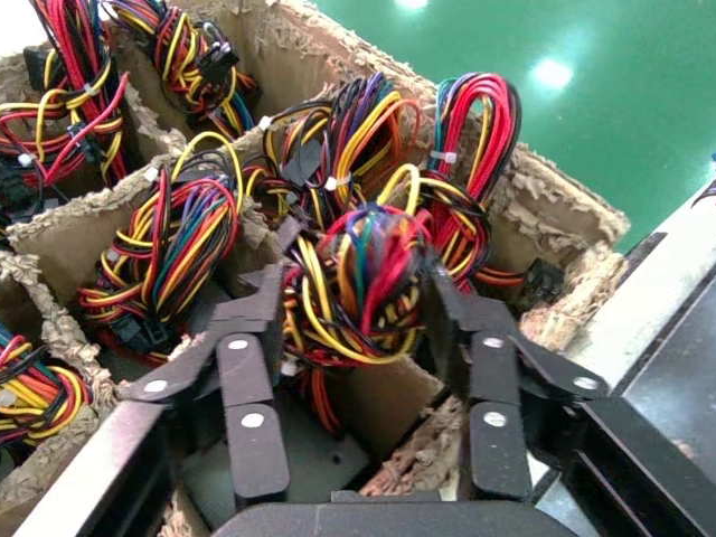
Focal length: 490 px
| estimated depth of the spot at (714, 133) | 1.71 meters. |
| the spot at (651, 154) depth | 1.60 meters. |
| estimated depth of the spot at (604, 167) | 1.54 meters. |
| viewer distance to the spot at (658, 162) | 1.59 meters. |
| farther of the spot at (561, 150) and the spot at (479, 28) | The spot at (479, 28). |
